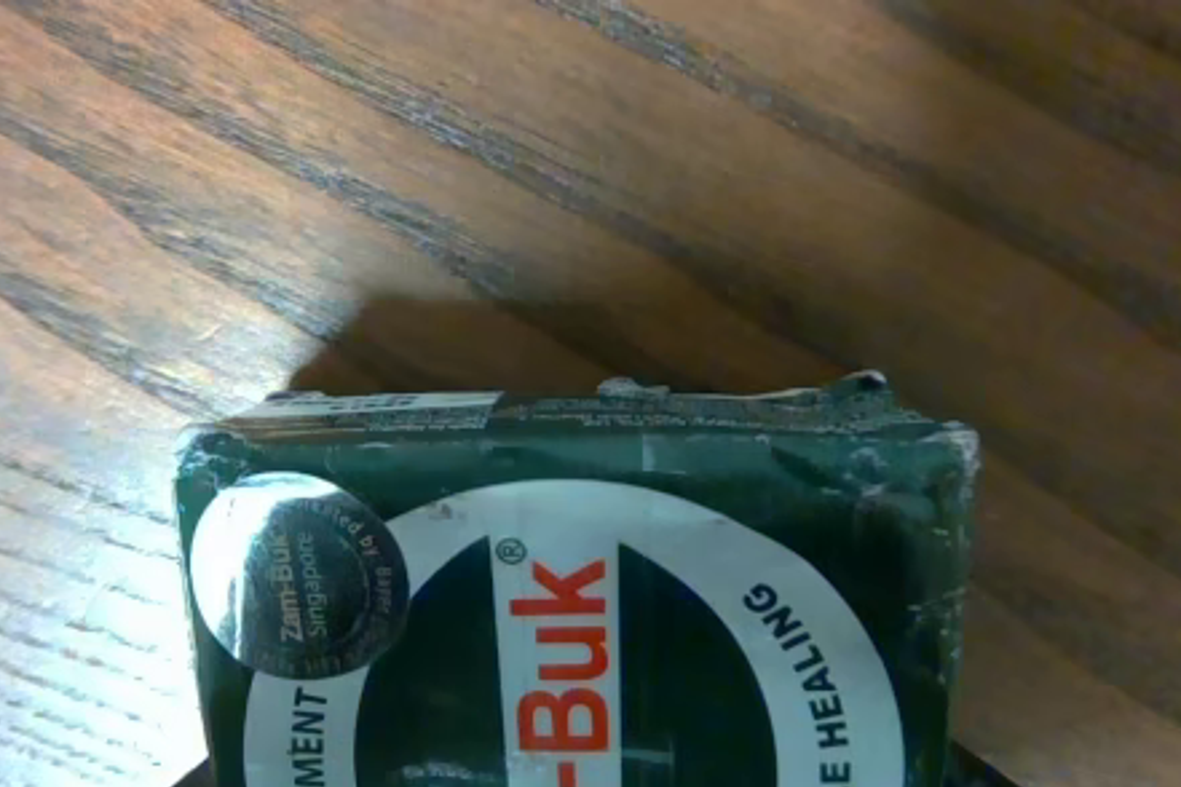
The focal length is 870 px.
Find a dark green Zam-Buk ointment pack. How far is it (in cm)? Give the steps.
Location: (577, 614)
Opposite edges: (199, 669), (954, 669)
Apparent span = 954 - 199 = 755 px
Physical span ≈ 6.0 cm
Depth = focal length · physical span / apparent span = 870 · 6.0 / 755 = 6.9 cm
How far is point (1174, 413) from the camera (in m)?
0.085
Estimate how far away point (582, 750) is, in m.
0.070
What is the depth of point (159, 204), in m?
0.087
